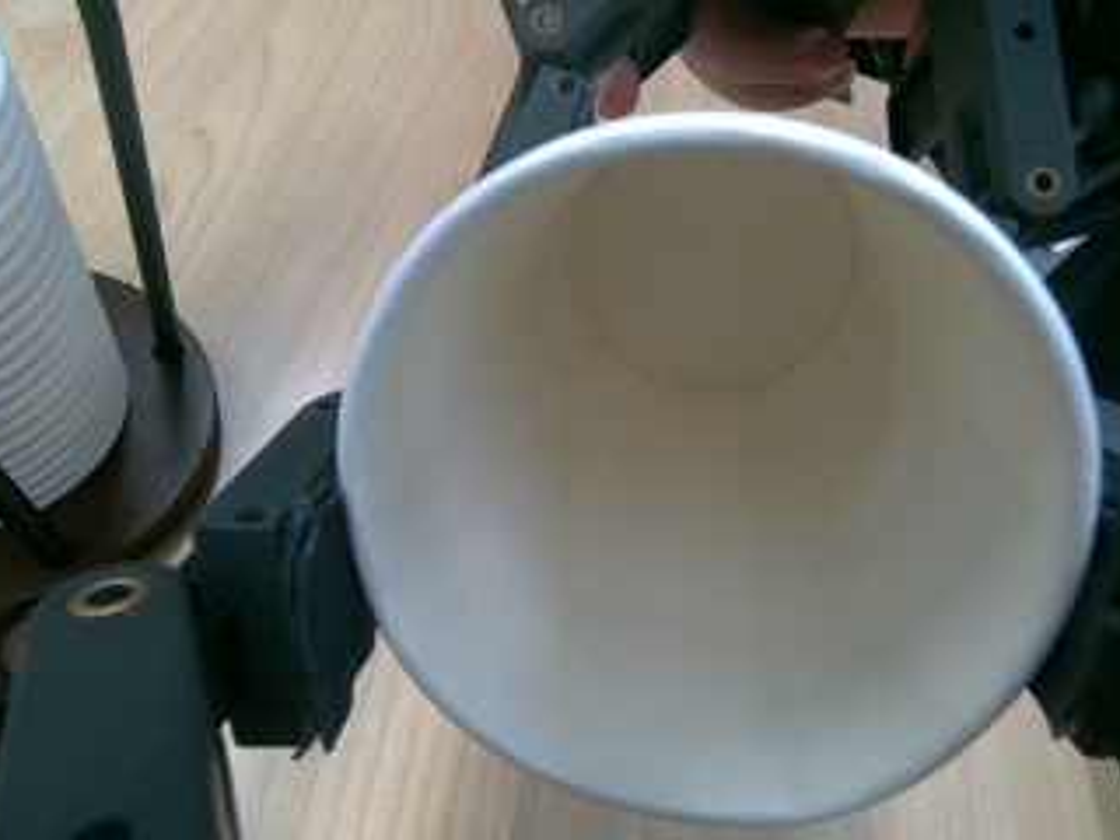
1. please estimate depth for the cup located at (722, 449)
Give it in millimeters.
130 millimeters
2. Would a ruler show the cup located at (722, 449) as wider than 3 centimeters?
Yep
